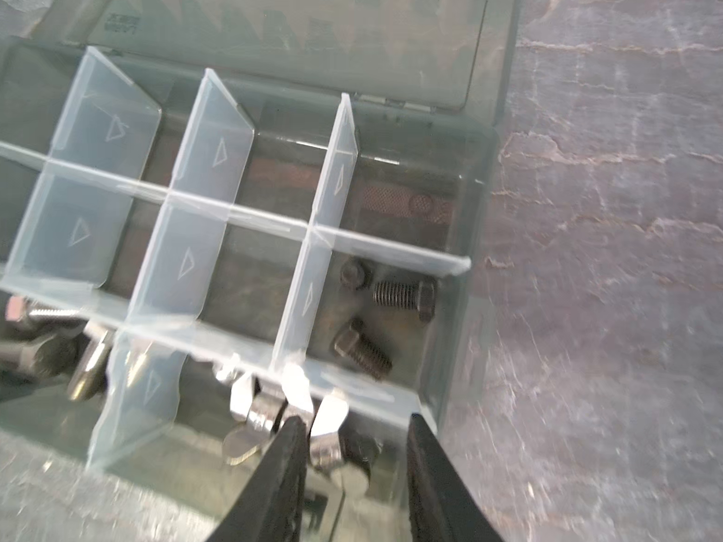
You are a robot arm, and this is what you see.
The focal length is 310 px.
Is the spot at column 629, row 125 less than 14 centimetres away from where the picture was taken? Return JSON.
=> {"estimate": false}
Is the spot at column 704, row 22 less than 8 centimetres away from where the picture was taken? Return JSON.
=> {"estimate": false}
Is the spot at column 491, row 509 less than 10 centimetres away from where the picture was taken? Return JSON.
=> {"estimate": false}
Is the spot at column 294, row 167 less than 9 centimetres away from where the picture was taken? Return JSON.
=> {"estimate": false}
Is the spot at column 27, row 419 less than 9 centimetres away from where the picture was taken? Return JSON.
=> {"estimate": false}
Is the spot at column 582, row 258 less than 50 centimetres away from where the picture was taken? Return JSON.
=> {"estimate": true}
